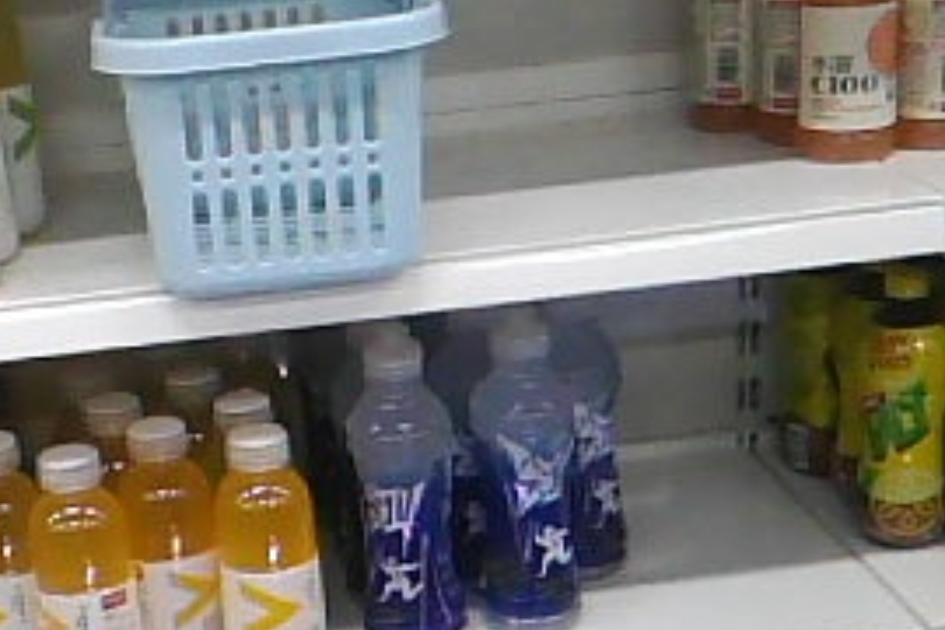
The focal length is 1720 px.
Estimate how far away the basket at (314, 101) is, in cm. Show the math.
Physical size ~ 14.8 cm
Edge pixels: (128, 115), (421, 93)
Size in the image = sqrt((421 - 128)**2 + (115 - 93)**2) = 294 px
Depth = focal length * physical size / size in the image = 1720 * 14.8 / 294 = 86.6 cm
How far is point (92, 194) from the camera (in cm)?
114.7
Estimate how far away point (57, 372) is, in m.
1.124
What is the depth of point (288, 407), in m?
1.065
